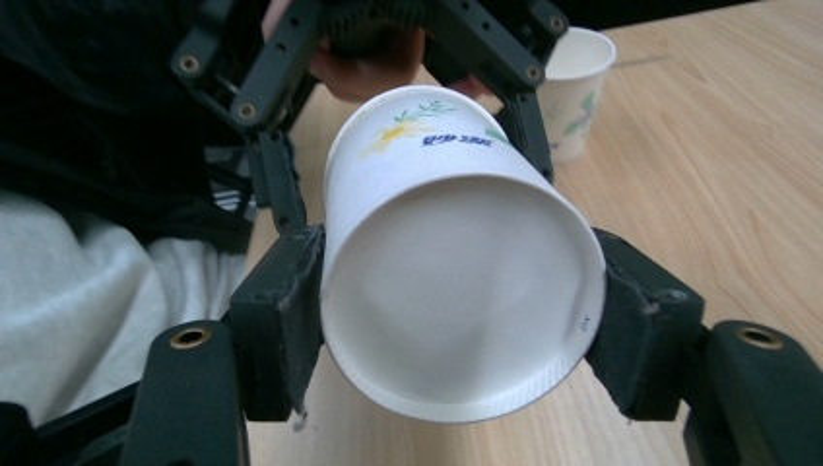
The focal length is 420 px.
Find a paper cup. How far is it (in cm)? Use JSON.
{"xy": [464, 284], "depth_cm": 8.0}
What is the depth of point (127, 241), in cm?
29.1
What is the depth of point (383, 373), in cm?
8.5
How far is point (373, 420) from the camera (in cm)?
22.5
